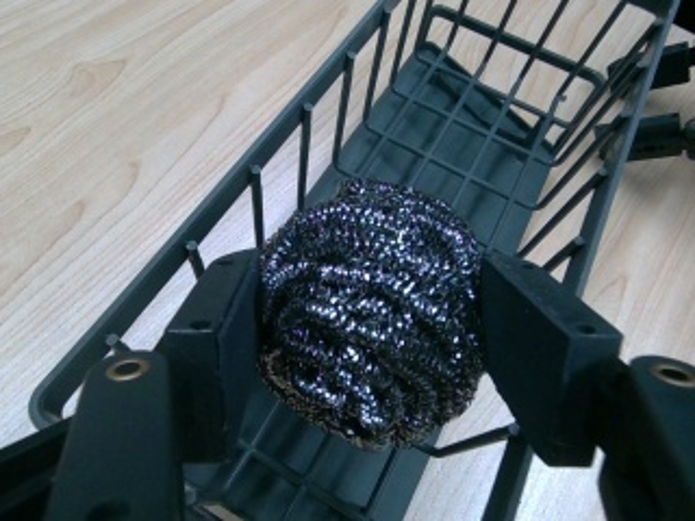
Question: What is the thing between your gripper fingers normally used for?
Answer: Scrubbing pots and pans.

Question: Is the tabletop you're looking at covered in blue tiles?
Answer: No, it's light wood grain.

Question: In three-dimensional space, how far apart are the steel scourer seen at (374, 311) and the spot at (487, 456), in meters? A rough figure will do. Reply in plain English.
Answer: Close to 0.14 m.

Question: What is the distance between the camera and the spot at (487, 385), in meters? A rough figure will do. Reply in plain English.
Answer: Close to 0.21 m.

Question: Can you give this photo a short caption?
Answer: A robot gripper holds a shiny metal scourer over a dark wire basket.

Question: Looking at this photo, is the spot at (150, 31) or the steel scourer seen at (374, 311) farther from where the picture was taken? Reply in plain English.
Answer: The spot at (150, 31) is the more distant one.

